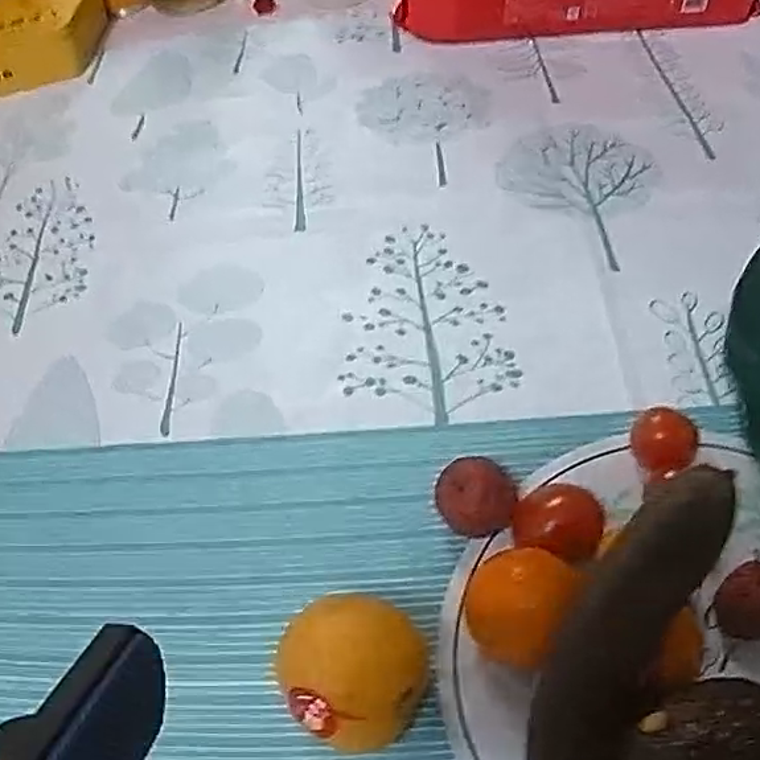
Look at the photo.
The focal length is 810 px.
Input: which is narrower irl: the wrinkled red fruit at pixel (475, 497) or the yellow box at pixel (27, 37)?
A. the wrinkled red fruit
B. the yellow box
Output: A
Input: Tell me if the yellow box at pixel (27, 37) is up or down from the large orange at pixel (520, 592) in this photo.
A. down
B. up
Output: B
Input: The large orange at pixel (520, 592) is the target. Which way does the yellow box at pixel (27, 37) have to move in the image to reach it, right or left?
A. left
B. right
Output: B
Input: From where the camera sits, is the wrinkled red fruit at pixel (475, 497) farther or closer than the yellow box at pixel (27, 37)?
A. closer
B. farther
Output: A
Input: relative to the camera, is the large orange at pixel (520, 592) farther or closer than the yellow box at pixel (27, 37)?
A. farther
B. closer
Output: B
Input: For the yellow box at pixel (27, 37), the stationary target, which direction must the wrinkled red fruit at pixel (475, 497) be moved horizontally in the image?
A. left
B. right
Output: A
Input: Moving the wrinkled red fruit at pixel (475, 497) toward the yellow box at pixel (27, 37): up or down, as seen in the picture?
A. down
B. up
Output: B
